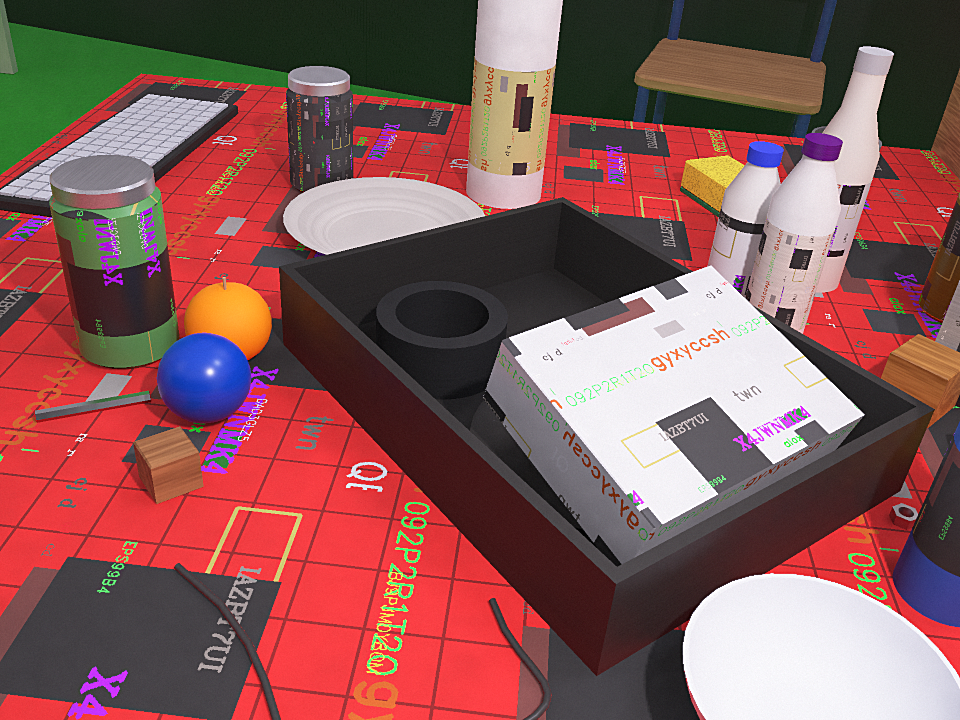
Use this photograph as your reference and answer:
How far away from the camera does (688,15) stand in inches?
116.64

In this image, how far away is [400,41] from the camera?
332.9cm

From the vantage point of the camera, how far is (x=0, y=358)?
2.437ft

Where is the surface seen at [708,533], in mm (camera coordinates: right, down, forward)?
(128, 98, 521)

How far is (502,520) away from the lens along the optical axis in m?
0.564

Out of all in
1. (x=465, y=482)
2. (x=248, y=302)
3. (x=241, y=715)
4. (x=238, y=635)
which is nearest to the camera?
(x=241, y=715)

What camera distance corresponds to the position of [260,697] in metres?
0.499

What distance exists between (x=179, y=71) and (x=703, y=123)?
193.2 cm

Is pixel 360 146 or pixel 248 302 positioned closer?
pixel 248 302

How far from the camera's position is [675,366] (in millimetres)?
621

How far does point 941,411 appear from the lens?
75.3cm

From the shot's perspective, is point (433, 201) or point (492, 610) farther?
point (433, 201)

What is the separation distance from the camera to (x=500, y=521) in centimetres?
56.6

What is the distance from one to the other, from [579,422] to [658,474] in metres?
0.057

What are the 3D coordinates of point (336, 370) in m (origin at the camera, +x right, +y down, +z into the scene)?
(-0.110, 0.008, 0.709)

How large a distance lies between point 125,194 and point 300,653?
35.3 centimetres

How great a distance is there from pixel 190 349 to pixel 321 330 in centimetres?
10.1

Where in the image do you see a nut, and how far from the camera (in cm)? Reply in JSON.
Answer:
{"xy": [903, 516], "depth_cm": 64.5}
